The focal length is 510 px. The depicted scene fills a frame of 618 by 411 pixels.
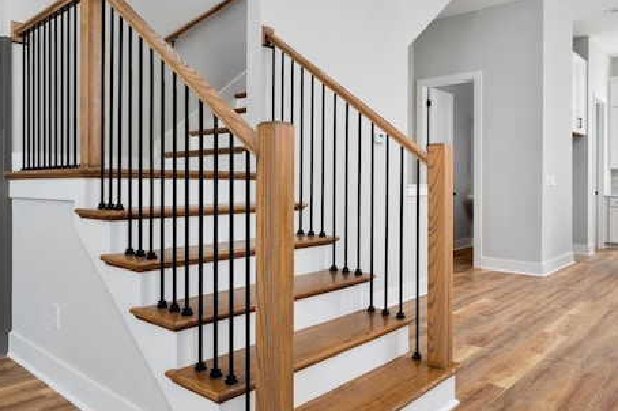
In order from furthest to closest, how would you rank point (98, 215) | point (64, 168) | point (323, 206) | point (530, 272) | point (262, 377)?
1. point (530, 272)
2. point (323, 206)
3. point (64, 168)
4. point (98, 215)
5. point (262, 377)

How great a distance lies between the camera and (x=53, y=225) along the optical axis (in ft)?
8.12

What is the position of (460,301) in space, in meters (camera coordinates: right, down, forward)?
(1.26, 0.80, 4.35)

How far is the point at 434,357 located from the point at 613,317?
237 centimetres

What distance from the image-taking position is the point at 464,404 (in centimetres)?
242

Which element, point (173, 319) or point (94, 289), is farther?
point (94, 289)

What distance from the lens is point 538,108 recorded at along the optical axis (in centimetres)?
550

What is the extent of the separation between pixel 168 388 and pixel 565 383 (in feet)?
6.68

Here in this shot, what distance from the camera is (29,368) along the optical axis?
2688 millimetres

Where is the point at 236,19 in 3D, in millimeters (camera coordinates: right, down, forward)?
(-673, -1711, 4575)

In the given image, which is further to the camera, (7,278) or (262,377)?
(7,278)

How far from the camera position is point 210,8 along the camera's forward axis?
4350 millimetres

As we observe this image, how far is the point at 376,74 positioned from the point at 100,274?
2756 millimetres

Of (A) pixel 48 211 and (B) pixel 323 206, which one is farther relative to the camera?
(B) pixel 323 206

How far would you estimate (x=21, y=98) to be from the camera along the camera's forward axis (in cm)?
286

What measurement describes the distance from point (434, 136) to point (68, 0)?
16.0ft

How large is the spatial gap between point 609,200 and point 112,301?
7973 mm

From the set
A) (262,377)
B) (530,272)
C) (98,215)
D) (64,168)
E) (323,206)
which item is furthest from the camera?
(530,272)

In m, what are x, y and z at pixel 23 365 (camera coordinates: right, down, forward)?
(-1.58, 0.88, 2.73)

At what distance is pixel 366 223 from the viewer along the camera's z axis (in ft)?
12.6

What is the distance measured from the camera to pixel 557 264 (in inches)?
234

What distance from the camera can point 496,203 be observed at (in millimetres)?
5886

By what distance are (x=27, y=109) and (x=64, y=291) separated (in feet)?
3.82
